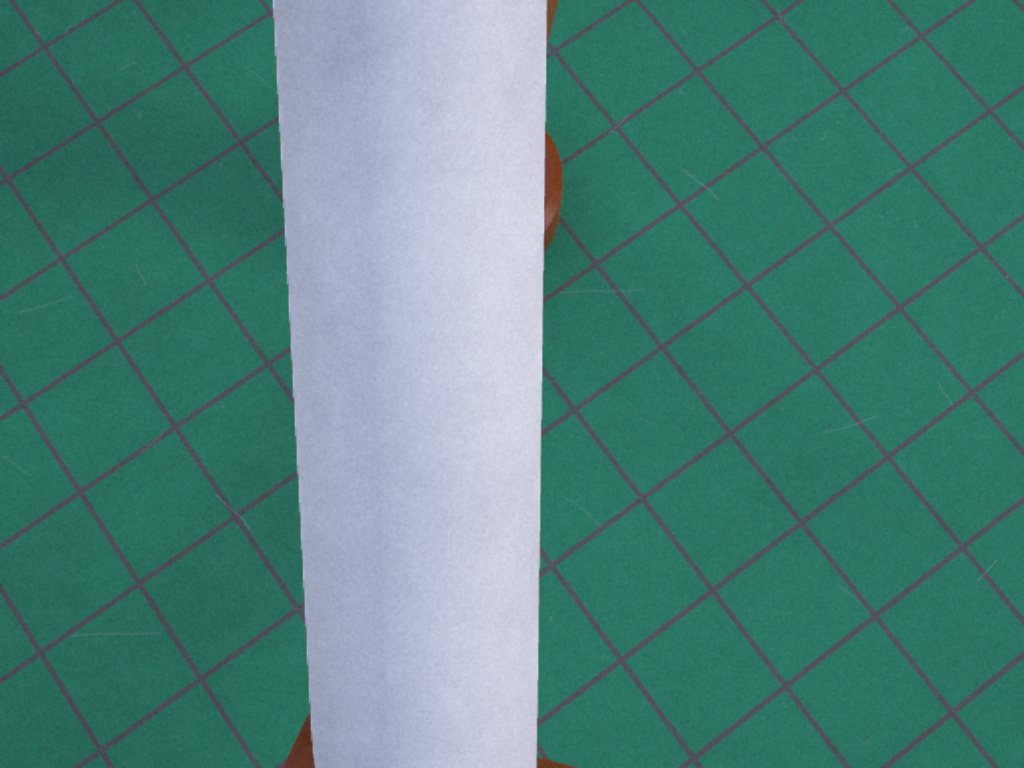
Relative to the camera, point (x=558, y=190) sits at a depth of 498 millimeters.
Relative to the camera, point (x=134, y=576) sits at a depth of 492 millimeters.
Relative to the camera, point (x=866, y=423) sits at a depth of 506 millimeters.
Relative to the camera, point (x=550, y=157) sits at a depth of 499 millimeters.
Relative to the camera, point (x=543, y=434) sits at a depth of 506 millimeters.
Relative to the camera, point (x=73, y=321) sits at a depth of 519 millimeters.
